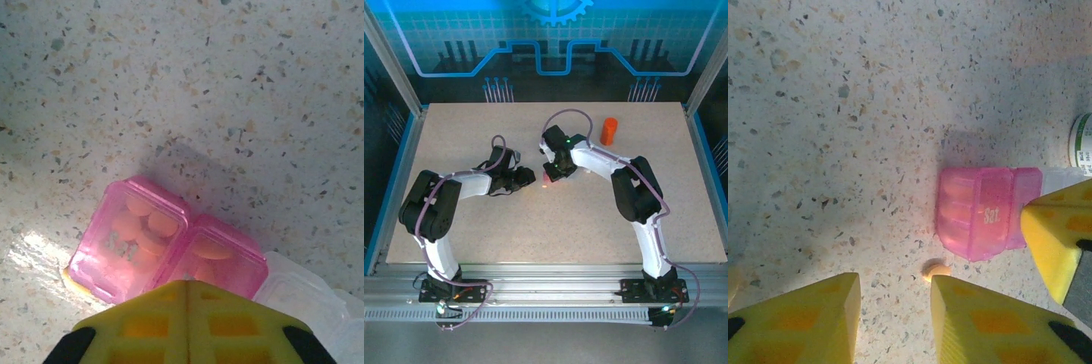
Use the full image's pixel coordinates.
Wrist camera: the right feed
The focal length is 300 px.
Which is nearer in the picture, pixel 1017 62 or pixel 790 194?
pixel 790 194

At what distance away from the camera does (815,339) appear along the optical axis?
5.7cm

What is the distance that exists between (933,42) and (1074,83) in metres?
0.157

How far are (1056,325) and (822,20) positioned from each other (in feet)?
0.351

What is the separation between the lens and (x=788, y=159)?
3.58 inches

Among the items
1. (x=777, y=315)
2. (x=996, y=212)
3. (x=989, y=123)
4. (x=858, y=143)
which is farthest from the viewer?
(x=989, y=123)

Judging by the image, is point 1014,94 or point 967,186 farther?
point 1014,94

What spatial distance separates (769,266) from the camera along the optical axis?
0.295ft

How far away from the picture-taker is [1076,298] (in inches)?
4.56

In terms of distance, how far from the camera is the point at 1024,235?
0.470 ft

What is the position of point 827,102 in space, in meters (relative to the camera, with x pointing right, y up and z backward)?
(-0.028, 0.027, -0.098)

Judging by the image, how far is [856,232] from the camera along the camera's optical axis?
4.36 inches

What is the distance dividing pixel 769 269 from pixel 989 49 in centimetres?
14.5

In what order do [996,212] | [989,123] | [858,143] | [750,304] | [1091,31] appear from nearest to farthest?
[750,304] < [858,143] < [996,212] < [989,123] < [1091,31]

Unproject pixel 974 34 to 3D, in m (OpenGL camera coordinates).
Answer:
(0.032, 0.073, -0.147)

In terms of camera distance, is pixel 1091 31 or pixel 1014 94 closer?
pixel 1014 94

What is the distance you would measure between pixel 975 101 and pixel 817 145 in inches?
3.52

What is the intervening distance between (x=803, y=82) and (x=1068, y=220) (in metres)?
0.112

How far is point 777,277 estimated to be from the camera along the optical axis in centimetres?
9.2

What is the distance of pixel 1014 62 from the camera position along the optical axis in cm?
17.4

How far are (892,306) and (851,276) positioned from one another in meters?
0.049

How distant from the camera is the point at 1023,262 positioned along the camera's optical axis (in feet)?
0.667

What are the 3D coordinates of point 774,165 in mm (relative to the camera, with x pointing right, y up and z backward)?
(-42, 5, -88)
